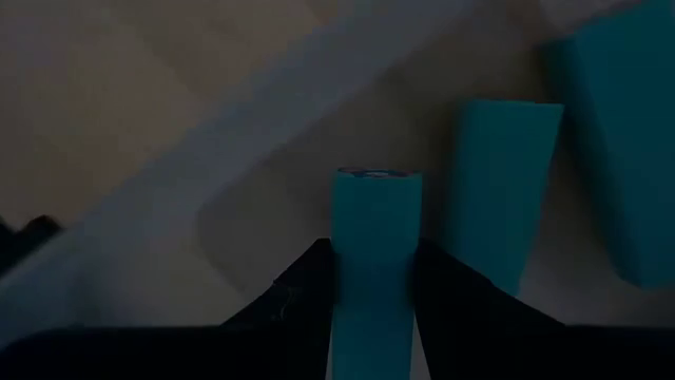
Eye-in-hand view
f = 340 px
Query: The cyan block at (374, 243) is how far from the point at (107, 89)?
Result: approximately 0.107 metres
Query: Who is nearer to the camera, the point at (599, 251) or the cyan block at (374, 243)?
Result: the cyan block at (374, 243)
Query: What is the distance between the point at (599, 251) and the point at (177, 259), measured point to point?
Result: approximately 0.154 metres
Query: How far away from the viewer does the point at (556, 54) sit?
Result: approximately 0.088 metres
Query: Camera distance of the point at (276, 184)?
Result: approximately 0.121 metres
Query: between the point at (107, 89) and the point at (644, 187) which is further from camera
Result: the point at (107, 89)
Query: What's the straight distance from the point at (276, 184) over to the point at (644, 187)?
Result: approximately 0.105 metres
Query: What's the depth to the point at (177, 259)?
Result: approximately 0.138 metres
